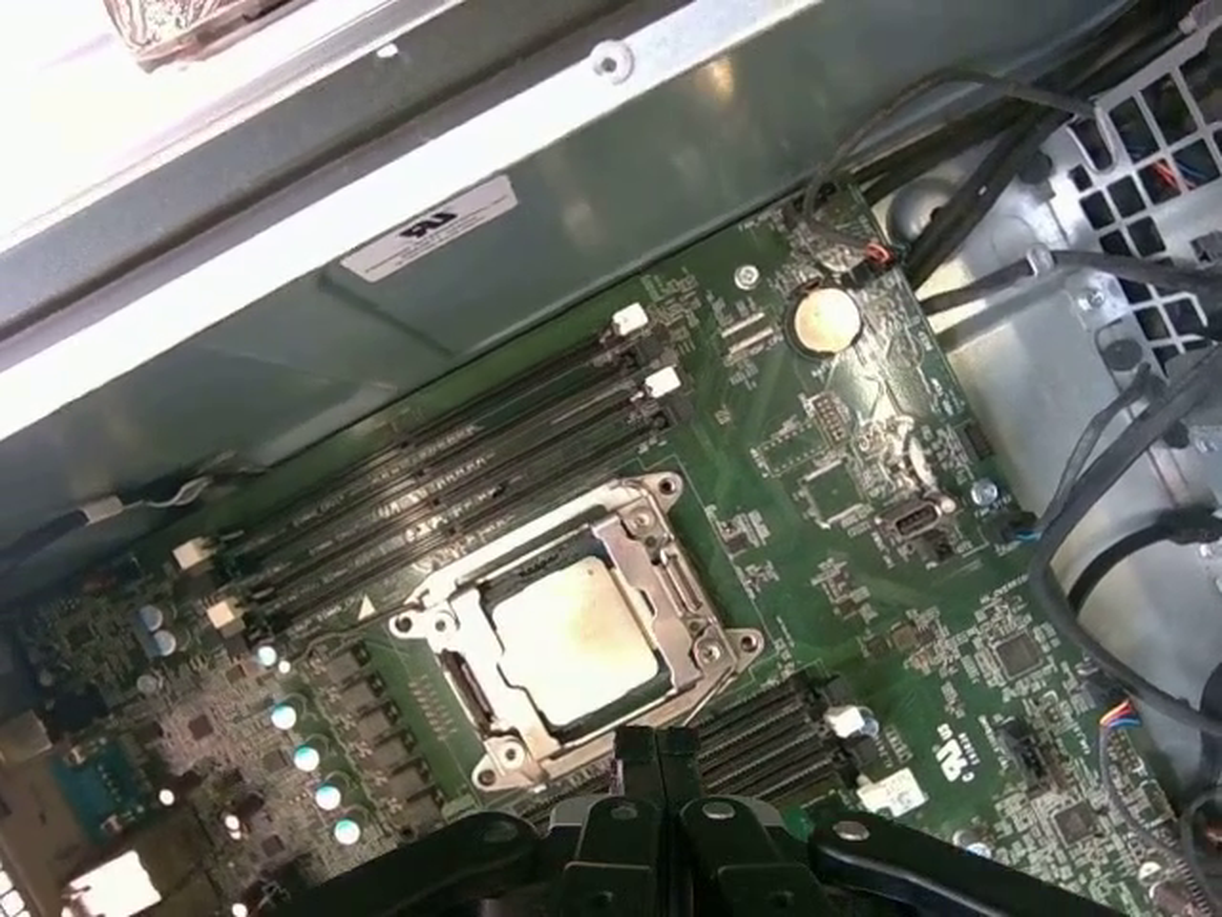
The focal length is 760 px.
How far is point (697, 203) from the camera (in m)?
0.199
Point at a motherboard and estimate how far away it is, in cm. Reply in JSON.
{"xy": [715, 505], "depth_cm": 23.8}
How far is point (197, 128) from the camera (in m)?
0.258
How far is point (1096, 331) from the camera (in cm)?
24.9
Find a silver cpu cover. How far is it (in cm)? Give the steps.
Position in the image: (575, 629)
Opposite edges: (459, 695), (694, 575)
Size in the image = √((694 − 459)² + (695 − 575)²) = 264 px
Real size ≈ 8.1 cm
Depth = focal length × real size / size in the image = 760 × 8.1 / 264 = 23.3 cm
